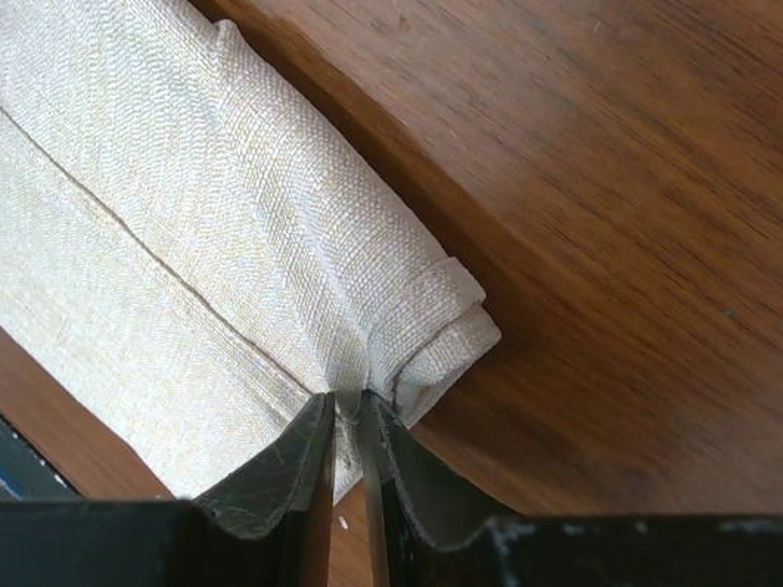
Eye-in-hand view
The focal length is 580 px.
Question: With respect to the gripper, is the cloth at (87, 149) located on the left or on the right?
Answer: The cloth at (87, 149)? left.

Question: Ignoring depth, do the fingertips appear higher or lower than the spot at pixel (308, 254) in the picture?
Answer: In the picture, the fingertips appear lower than the spot at pixel (308, 254).

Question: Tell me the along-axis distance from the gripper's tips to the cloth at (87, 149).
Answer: Close to 2.4 inches.

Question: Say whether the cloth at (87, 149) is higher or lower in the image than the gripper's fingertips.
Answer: The cloth at (87, 149) is higher in the image.

